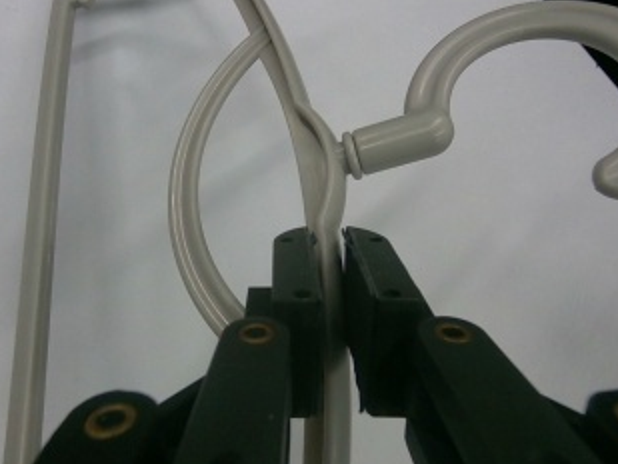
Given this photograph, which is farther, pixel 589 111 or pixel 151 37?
pixel 589 111

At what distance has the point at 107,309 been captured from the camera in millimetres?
171

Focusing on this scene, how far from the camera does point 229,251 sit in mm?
201

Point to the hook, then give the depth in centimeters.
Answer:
[573,23], 10.0 centimeters

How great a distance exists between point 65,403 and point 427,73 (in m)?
0.163

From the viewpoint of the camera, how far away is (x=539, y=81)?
0.347 meters

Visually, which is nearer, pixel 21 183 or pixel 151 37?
pixel 21 183

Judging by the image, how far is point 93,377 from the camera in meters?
0.162

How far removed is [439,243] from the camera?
0.254 meters

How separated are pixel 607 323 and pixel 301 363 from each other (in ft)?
0.967

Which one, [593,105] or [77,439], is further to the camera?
[593,105]

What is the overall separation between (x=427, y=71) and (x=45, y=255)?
0.156m

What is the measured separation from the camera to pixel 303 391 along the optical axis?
0.073 metres

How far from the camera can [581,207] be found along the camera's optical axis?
1.041ft

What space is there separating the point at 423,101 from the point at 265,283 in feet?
0.413

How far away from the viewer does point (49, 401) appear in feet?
0.503

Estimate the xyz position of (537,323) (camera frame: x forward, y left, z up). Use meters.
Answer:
(0.264, -0.137, -0.055)

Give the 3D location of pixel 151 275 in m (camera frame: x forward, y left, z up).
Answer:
(0.183, 0.068, -0.018)
